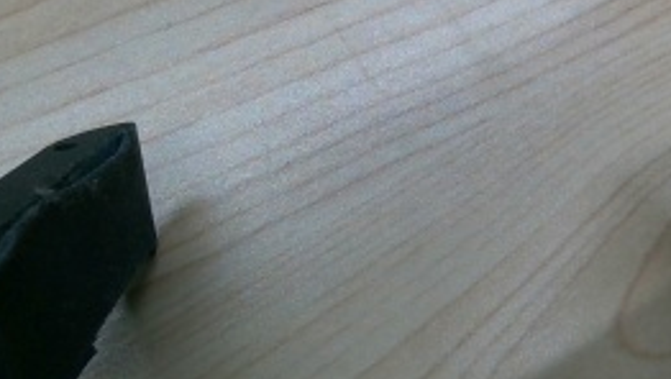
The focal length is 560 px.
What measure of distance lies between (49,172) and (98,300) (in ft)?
0.06

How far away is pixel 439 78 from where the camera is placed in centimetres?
10.5

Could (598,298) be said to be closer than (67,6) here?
Yes

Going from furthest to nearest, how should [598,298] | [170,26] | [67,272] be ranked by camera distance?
[170,26] → [598,298] → [67,272]

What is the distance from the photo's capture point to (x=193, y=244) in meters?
0.10

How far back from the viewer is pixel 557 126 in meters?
0.10

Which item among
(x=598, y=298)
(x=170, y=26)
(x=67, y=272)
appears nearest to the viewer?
(x=67, y=272)

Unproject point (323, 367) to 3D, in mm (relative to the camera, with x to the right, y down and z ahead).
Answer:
(-2, 28, 90)

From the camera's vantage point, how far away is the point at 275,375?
0.295 feet

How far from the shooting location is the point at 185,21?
0.11 meters

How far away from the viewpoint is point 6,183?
69 millimetres

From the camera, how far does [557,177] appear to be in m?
0.10

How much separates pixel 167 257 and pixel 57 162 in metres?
0.03

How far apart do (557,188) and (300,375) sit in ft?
0.18

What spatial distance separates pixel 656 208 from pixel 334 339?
6.0 cm

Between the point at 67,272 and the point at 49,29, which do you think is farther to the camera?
the point at 49,29

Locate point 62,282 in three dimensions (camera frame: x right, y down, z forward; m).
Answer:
(-0.031, 0.011, 0.067)

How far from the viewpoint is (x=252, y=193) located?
0.10 meters

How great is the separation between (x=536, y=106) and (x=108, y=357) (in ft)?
0.28

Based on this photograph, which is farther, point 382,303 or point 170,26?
point 170,26

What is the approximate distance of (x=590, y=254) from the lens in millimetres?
92

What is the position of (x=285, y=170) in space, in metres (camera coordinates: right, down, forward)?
(-0.009, -0.004, 0.101)

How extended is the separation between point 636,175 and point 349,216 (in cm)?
5.2
